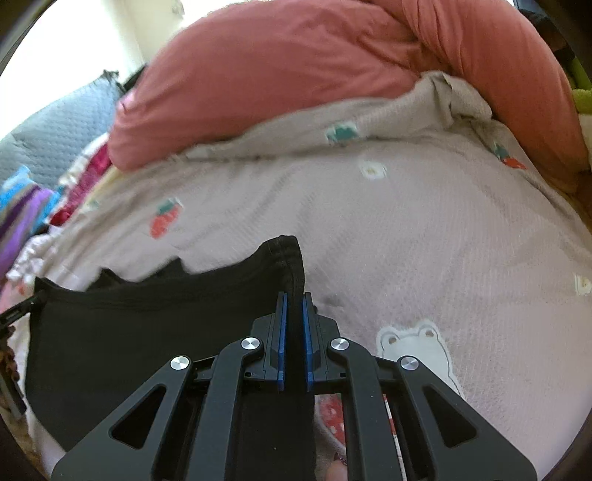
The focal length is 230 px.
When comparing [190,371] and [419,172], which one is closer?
[190,371]

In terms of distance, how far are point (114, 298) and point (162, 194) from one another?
0.645 ft

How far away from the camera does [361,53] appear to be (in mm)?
230

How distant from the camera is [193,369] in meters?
0.063

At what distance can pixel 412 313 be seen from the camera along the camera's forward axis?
0.432 ft

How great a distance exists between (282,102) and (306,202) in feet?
0.513

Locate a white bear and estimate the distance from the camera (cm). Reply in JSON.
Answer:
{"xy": [414, 347], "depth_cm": 11.8}

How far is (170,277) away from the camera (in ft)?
0.601

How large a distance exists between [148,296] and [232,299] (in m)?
0.088

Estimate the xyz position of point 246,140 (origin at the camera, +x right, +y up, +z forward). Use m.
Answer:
(-0.067, 0.141, 0.285)

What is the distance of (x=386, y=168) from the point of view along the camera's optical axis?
23.2cm

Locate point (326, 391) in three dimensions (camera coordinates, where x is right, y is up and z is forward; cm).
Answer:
(1.1, -5.0, 6.4)

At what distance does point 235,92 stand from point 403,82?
242 mm

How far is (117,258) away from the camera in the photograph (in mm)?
250

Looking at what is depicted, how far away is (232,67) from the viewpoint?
23.2 centimetres

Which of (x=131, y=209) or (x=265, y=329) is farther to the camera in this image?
(x=131, y=209)

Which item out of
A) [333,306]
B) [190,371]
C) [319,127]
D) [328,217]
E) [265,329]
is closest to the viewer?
[190,371]

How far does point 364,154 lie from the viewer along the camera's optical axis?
0.254 metres
